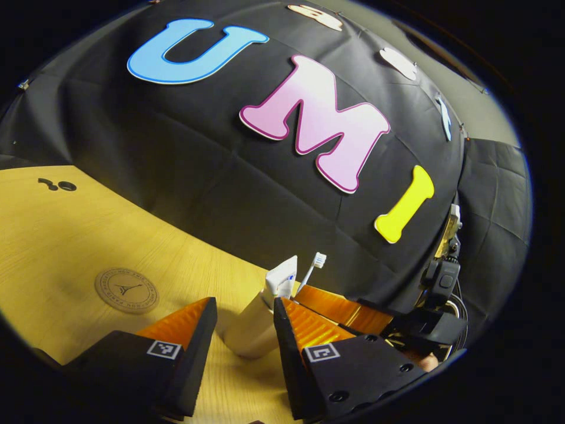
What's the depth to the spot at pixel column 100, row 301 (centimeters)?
11.5 centimeters

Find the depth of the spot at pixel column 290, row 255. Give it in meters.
0.550 meters

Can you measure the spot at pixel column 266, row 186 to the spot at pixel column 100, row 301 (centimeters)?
40.8 centimeters

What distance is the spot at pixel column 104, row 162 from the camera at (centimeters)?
31.4 centimeters

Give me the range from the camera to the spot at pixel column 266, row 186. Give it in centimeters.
43.5 centimeters

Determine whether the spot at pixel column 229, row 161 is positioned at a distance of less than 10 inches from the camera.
No

